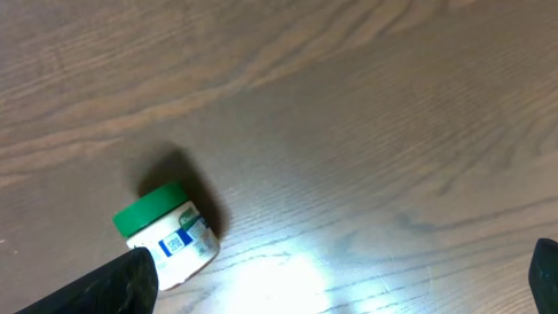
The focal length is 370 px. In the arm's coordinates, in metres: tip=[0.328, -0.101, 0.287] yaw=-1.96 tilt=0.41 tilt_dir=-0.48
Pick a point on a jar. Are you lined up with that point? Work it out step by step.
Jar: at (162, 224)
Spot straight below the gripper: (326, 167)
Gap right in the picture ~ -0.143 m
Gap up in the picture ~ -0.044 m
Picture right, in the arm's axes = (cos(yaw), sin(yaw)) = (cos(-1.96), sin(-1.96)) = (-0.379, -0.925)
Picture up, in the arm's axes = (-sin(yaw), cos(yaw)) = (0.925, -0.379)
Move = gap right * picture right + gap up * picture up = -0.143 * (-0.379, -0.925) + (-0.044) * (0.925, -0.379) = (0.013, 0.149) m
Target = tip + move = (0.328, -0.101) + (0.013, 0.149) = (0.341, 0.048) m
Distance to move = sqrt(0.013**2 + 0.149**2) = 0.150 m
Lined up (within 0.02 m)? 0.150 >= 0.02, so no
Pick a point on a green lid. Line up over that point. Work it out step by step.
Green lid: at (164, 198)
Spot straight below the gripper: (326, 167)
Gap right in the picture ~ -0.148 m
Gap up in the picture ~ -0.024 m
Picture right, in the arm's axes = (cos(yaw), sin(yaw)) = (cos(-1.96), sin(-1.96)) = (-0.379, -0.925)
Picture up, in the arm's axes = (-sin(yaw), cos(yaw)) = (0.925, -0.379)
Move = gap right * picture right + gap up * picture up = -0.148 * (-0.379, -0.925) + (-0.024) * (0.925, -0.379) = (0.034, 0.146) m
Target = tip + move = (0.328, -0.101) + (0.034, 0.146) = (0.362, 0.045) m
Distance to move = sqrt(0.034**2 + 0.146**2) = 0.150 m
Lined up before the move (within 0.02 m)? 0.150 >= 0.02, so no
